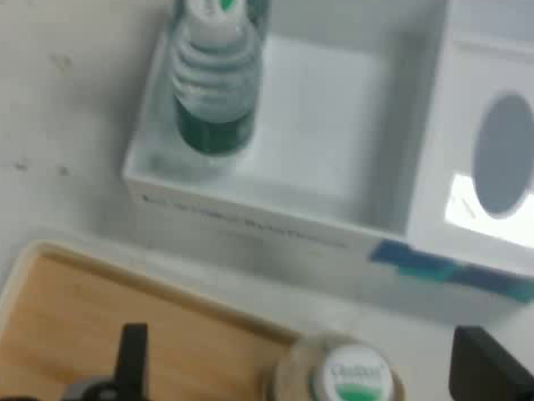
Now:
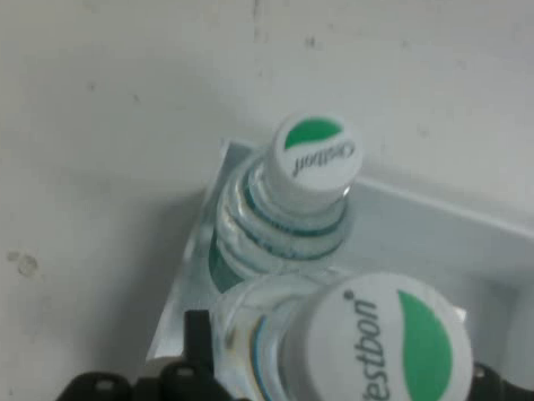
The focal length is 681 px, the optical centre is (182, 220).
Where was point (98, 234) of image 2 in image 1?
[115, 37]
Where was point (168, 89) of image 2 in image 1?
out of view
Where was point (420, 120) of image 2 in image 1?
out of view
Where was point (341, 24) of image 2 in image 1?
out of view
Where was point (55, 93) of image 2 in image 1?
out of view
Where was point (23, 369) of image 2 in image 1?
[71, 133]
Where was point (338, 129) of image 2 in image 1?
out of view
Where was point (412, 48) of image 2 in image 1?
out of view
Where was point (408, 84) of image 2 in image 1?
out of view
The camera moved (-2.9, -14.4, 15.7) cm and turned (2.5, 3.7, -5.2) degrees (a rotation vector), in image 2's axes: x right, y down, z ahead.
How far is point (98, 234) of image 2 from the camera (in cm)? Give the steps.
Match in image 1: (115, 37)
Lens distortion: small
With the camera's turn undone = (115, 37) rotated by (-2.5, -3.7, 5.2) degrees = (87, 60)
Parallax in y = 60 - 234 = -174 px
Pixels from centre = 60 - 220 = -160 px
Depth = (focal length * move down - pixels from centre * move ahead) / parallax = (681 * (-14.4) - (-160) * 15.7) / (-174) = (-9806.4 - (-2512)) / (-174) = -7294.4 / (-174) = 41.9 cm
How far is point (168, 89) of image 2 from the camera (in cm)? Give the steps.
Match in image 1: out of view, so can't triangulate
Estimated depth ≈ 45.2 cm
